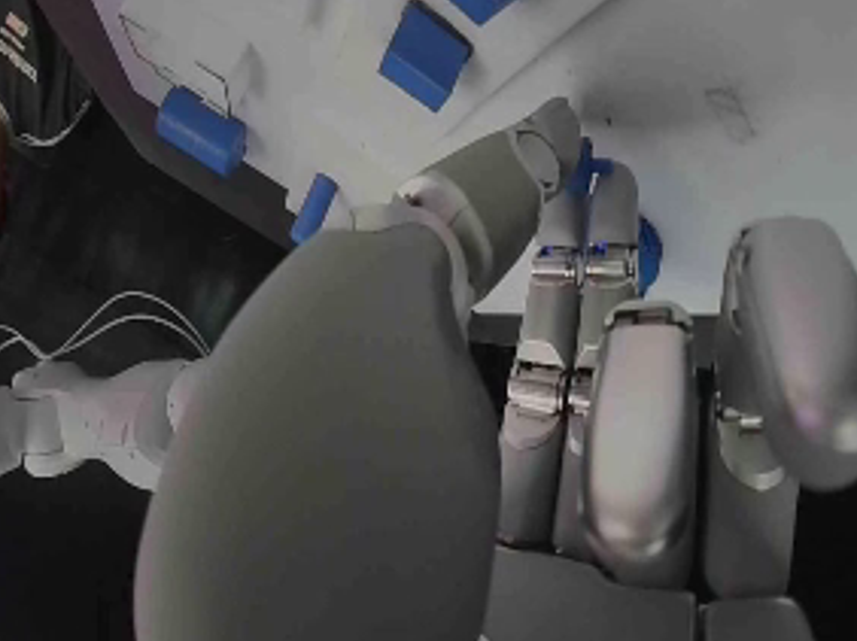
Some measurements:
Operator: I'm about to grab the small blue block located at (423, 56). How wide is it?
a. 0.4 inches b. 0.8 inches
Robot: b
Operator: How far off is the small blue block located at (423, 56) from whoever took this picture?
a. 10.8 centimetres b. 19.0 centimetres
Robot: a
